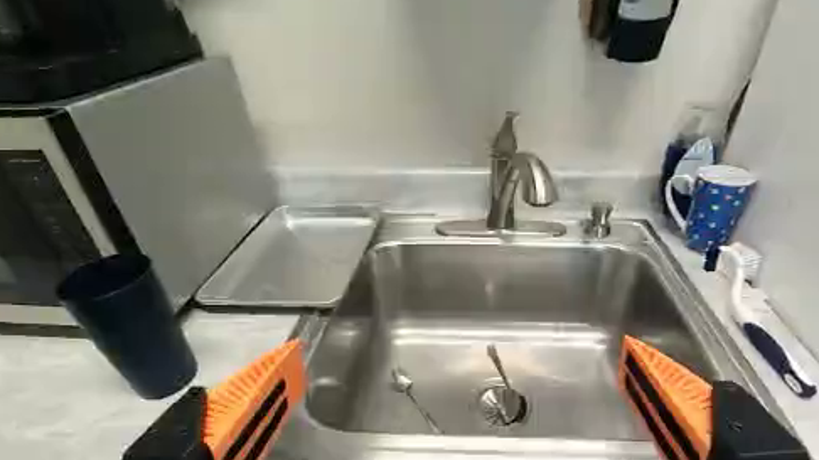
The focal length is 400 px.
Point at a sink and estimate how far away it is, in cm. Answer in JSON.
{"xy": [486, 278], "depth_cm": 75.9}
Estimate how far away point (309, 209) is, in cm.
82.1
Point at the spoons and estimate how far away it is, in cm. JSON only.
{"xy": [497, 364], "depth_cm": 75.4}
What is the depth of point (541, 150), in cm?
78.9
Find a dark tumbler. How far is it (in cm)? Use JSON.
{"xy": [132, 329], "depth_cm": 41.1}
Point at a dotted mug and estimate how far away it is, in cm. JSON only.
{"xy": [717, 206], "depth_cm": 64.0}
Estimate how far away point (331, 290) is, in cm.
62.5
